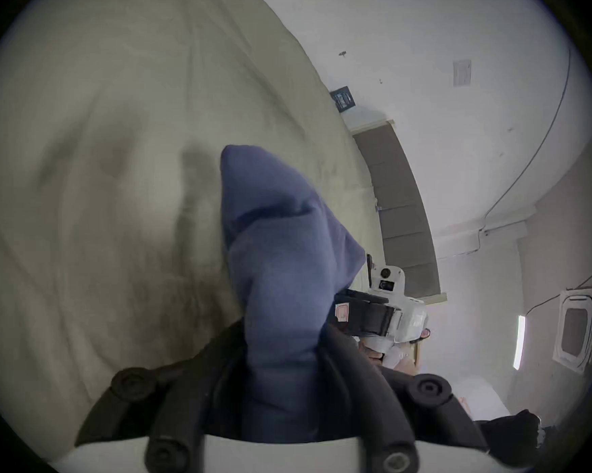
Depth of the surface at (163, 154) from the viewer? 7.7 cm.
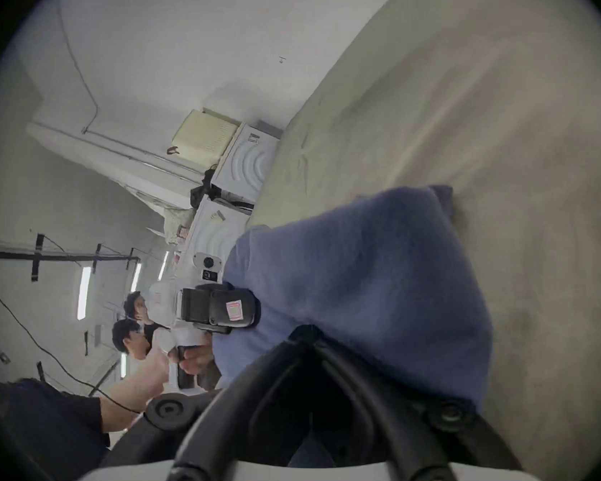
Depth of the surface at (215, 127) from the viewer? 142.2 cm.
